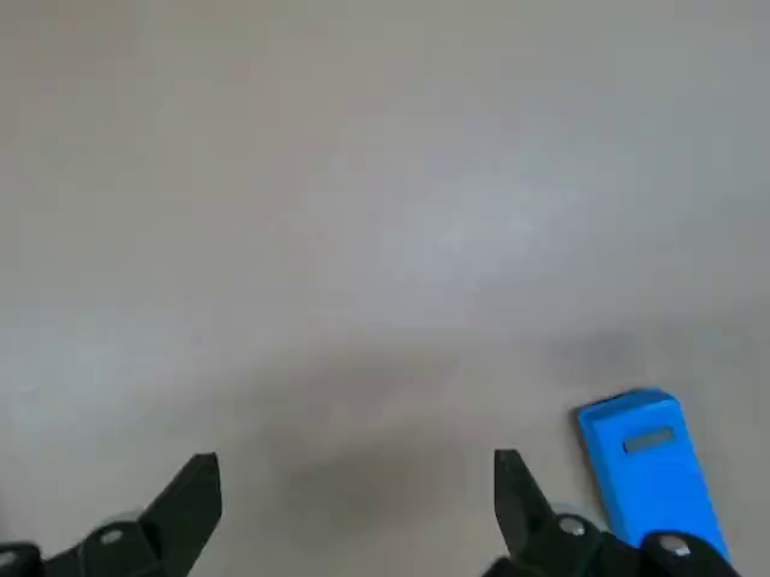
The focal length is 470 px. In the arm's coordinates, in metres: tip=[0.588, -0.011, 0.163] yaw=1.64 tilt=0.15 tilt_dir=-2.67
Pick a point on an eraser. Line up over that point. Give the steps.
Eraser: at (650, 462)
Where the gripper would land: (389, 377)
Gap right in the picture ~ 0.156 m
Gap up in the picture ~ -0.045 m
Picture right, in the arm's axes = (cos(yaw), sin(yaw)) = (cos(1.64), sin(1.64)) = (-0.069, 0.998)
Picture up, in the arm's axes = (-sin(yaw), cos(yaw)) = (-0.998, -0.069)
Move = gap right * picture right + gap up * picture up = 0.156 * (-0.069, 0.998) + (-0.045) * (-0.998, -0.069) = (0.034, 0.159) m
Goal = tip + move = (0.588, -0.011) + (0.034, 0.159) = (0.622, 0.148) m
Distance to move = sqrt(0.034**2 + 0.159**2) = 0.163 m
Lined up before moving (within 0.02 m)? 0.163 >= 0.02, so no
